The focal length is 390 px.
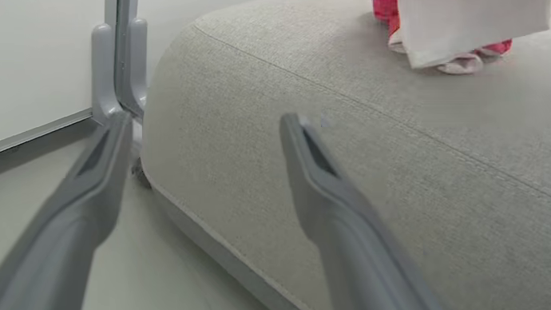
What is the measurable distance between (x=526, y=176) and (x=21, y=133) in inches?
25.24

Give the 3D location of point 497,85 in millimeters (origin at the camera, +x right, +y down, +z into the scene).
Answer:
(194, -62, 362)

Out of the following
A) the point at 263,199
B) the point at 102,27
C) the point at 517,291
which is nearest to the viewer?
the point at 517,291

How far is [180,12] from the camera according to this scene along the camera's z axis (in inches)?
29.19

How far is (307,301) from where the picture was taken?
1.358 feet

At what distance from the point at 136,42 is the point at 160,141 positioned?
304mm

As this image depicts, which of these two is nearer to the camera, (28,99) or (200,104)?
(200,104)

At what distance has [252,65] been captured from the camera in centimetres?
37.9

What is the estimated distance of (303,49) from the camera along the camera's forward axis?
0.381 meters

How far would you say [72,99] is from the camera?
62.7 cm

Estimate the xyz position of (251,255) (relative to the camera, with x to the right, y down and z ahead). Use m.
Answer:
(-0.026, 0.106, 0.437)

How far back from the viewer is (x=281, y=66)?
0.372 m

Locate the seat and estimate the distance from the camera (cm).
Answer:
[426,164], 31.2 cm

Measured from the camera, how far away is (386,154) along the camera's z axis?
32.3 centimetres

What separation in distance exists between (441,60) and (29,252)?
0.353 m

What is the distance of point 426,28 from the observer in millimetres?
348

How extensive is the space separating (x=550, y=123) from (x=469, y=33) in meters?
0.091

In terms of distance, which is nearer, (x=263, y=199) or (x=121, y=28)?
(x=263, y=199)
